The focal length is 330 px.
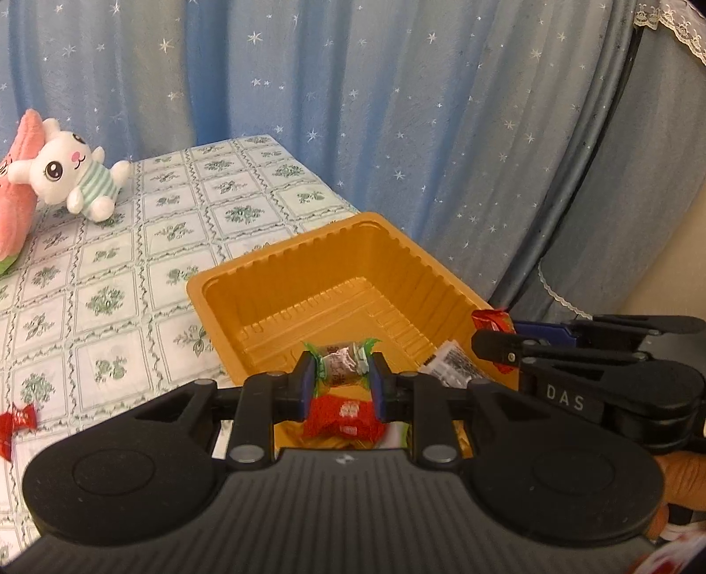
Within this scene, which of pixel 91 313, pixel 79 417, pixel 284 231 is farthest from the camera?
pixel 284 231

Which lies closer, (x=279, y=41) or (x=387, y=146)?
(x=279, y=41)

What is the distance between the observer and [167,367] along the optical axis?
0.27m

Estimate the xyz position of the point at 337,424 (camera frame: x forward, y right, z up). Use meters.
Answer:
(0.231, -0.005, -0.108)

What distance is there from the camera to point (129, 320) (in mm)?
291

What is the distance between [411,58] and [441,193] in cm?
49.9

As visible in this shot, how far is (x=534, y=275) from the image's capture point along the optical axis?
3.659 feet

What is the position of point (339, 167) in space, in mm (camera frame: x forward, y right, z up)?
(825, -12, 293)

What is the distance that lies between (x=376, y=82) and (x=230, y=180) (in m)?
0.43

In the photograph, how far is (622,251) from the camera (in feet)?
2.47

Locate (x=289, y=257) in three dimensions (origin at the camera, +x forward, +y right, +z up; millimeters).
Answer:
(309, -52, 21)

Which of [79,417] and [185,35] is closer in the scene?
[79,417]

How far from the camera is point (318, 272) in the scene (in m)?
0.34

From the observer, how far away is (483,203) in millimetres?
1074

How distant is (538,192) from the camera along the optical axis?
96.1cm

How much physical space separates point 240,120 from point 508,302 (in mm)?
1194

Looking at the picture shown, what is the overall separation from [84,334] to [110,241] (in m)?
0.16

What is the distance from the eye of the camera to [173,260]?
356mm

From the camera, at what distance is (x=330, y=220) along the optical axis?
1.450 ft

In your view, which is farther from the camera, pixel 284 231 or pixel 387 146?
pixel 387 146

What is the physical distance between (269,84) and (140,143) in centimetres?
30.5

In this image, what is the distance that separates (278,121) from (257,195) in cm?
31.4

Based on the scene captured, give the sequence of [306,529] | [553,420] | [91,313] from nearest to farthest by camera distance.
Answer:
[306,529] → [553,420] → [91,313]
